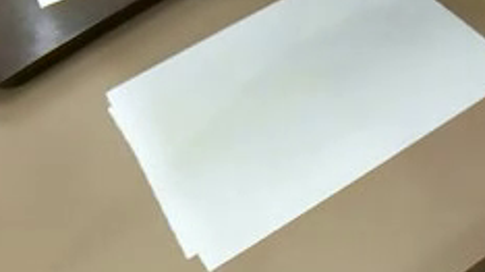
Prompt: The white sheet @ column 272, row 113: how long? Roughly is fine. Tell me briefly.
Response: Looks like 30 centimeters.

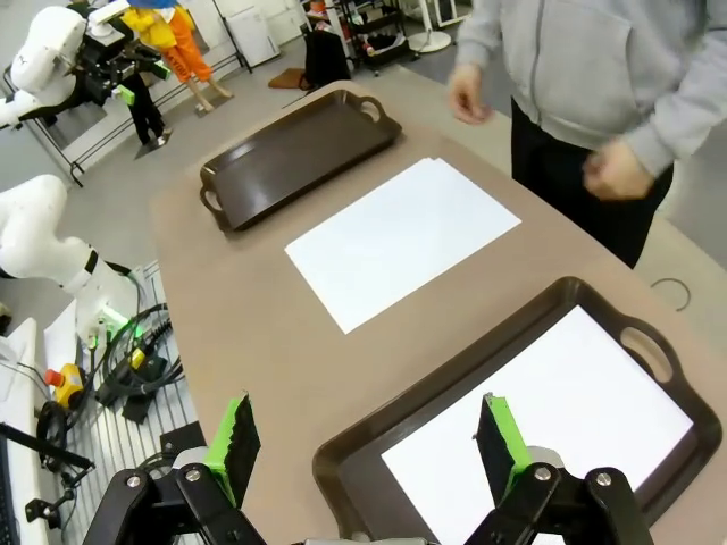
Prompt: The paper @ column 423, row 221: how long? Roughly is fine. Tell me briefly.
Response: Looks like 31 centimeters.

